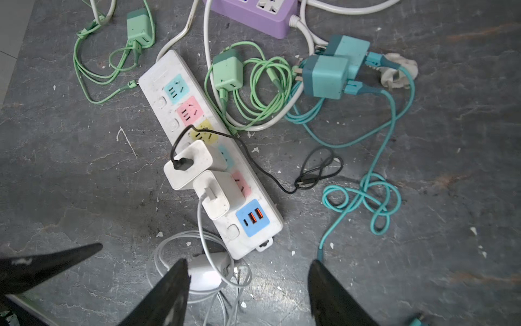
Which of the white power strip at (172, 91) or the plug at (216, 184) could the wrist camera touch with a longer straight move?
The white power strip

Would a small move of the gripper to the camera's right take it farther from the white power strip at (172, 91)?
Yes

If you stood beside the camera facing the same way as the lens, which side is the white power strip at (172, 91) on, right or left?
Left

